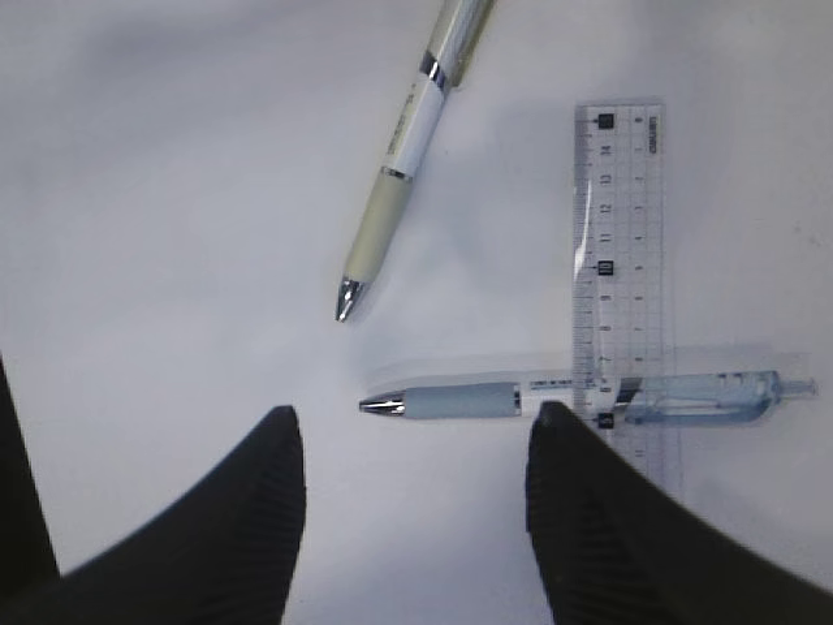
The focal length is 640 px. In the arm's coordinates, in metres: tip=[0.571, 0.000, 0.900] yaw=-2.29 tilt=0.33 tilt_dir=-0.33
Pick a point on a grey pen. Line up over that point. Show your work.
Grey pen: at (447, 39)
Where the gripper would land: (446, 322)
Gap right in the picture ≈ 0.001 m
Gap up in the picture ≈ 0.096 m
Picture right, in the arm's axes = (cos(yaw), sin(yaw)) = (cos(-2.29), sin(-2.29)) = (-0.659, -0.752)
Picture up, in the arm's axes = (-sin(yaw), cos(yaw)) = (0.752, -0.659)
Move = gap right × picture right + gap up × picture up = 0.001 × (-0.659, -0.752) + 0.096 × (0.752, -0.659) = (0.072, -0.064) m
Target = tip + move = (0.571, 0.000) + (0.072, -0.064) = (0.643, -0.064) m
Distance to move = √(0.072² + (-0.064)²) = 0.096 m
Lined up before the move (within 0.02 m)? 0.096 ≥ 0.02, so no
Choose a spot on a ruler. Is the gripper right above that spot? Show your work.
Ruler: at (617, 211)
Where the gripper would land: (446, 322)
Gap right in the picture ≈ 0.059 m
Gap up in the picture ≈ 0.039 m
Picture right, in the arm's axes = (cos(yaw), sin(yaw)) = (cos(-2.29), sin(-2.29)) = (-0.659, -0.752)
Picture up, in the arm's axes = (-sin(yaw), cos(yaw)) = (0.752, -0.659)
Move = gap right × picture right + gap up × picture up = 0.059 × (-0.659, -0.752) + 0.039 × (0.752, -0.659) = (-0.010, -0.070) m
Target = tip + move = (0.571, 0.000) + (-0.010, -0.070) = (0.561, -0.070) m
Distance to move = √((-0.010)² + (-0.070)²) = 0.071 m
Lined up (within 0.02 m)? 0.071 ≥ 0.02, so no
